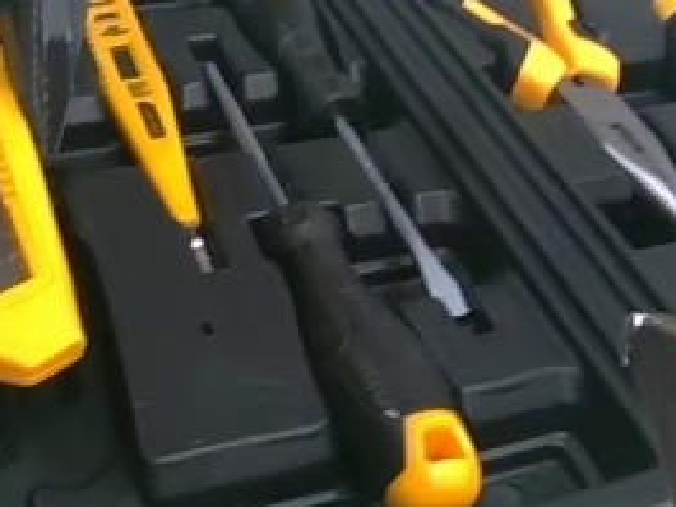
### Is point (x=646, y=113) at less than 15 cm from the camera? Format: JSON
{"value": false}

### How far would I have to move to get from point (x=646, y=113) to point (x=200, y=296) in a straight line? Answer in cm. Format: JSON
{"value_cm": 14}

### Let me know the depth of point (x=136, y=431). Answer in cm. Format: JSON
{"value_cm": 20}

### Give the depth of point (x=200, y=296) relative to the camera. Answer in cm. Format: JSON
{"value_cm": 22}

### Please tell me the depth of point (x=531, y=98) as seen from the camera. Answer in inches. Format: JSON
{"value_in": 12}

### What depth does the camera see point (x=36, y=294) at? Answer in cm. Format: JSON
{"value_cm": 19}

